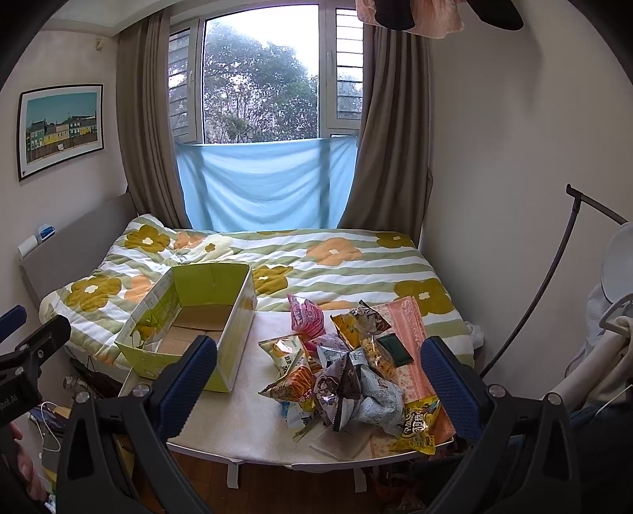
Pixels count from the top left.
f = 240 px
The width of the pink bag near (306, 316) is 7.7 cm.
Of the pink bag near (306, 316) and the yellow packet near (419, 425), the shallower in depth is the yellow packet.
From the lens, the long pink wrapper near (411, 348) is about 51.2 cm away.
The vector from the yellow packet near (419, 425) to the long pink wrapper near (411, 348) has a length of 22.5 cm.
